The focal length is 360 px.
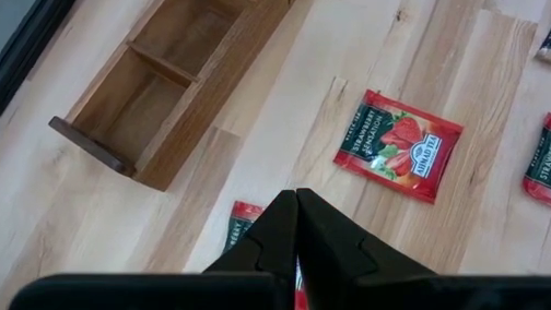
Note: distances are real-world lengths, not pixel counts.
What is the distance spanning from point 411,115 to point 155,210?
0.212 meters

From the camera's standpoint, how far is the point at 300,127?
11.13 inches

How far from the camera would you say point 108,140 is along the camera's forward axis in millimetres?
290

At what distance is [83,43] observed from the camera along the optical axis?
1.086ft

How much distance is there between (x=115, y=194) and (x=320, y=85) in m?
0.191

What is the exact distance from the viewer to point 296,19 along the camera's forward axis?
0.308 m

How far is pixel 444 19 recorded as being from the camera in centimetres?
29.2

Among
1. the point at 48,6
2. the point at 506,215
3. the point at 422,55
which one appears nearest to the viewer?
the point at 506,215

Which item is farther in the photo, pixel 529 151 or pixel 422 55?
pixel 422 55

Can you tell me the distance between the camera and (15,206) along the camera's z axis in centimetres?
29.5

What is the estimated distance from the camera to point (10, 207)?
29.5 cm

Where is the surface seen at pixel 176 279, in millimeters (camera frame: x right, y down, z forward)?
(-10, 13, 35)

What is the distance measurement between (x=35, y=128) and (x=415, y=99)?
0.329 metres

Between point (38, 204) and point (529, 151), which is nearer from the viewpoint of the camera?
point (529, 151)

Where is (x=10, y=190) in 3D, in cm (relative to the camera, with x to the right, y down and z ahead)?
(-23.1, 3.1, 30.0)

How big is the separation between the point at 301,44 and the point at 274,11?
0.035 m

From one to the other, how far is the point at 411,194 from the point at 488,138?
7.2 centimetres

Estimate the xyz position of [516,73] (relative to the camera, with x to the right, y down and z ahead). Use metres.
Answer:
(0.185, -0.063, 0.273)

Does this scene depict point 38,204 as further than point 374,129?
Yes

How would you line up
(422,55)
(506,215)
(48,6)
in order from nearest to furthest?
(506,215)
(422,55)
(48,6)

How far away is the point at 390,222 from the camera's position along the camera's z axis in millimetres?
256

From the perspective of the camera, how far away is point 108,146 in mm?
289

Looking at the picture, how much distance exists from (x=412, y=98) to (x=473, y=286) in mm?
263
